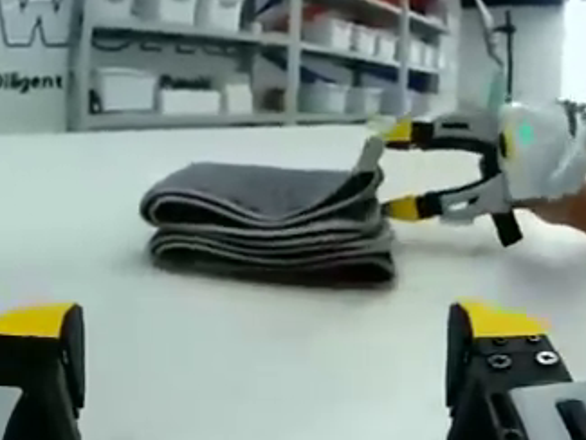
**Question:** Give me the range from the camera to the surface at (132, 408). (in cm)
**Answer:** Around 14 cm

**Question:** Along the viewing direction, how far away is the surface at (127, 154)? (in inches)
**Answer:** Around 27 in

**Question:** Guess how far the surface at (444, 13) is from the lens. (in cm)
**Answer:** Around 443 cm

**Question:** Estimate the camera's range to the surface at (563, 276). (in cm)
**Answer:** Around 27 cm

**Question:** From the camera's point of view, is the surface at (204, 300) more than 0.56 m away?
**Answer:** No

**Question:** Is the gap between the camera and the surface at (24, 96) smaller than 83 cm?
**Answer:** No

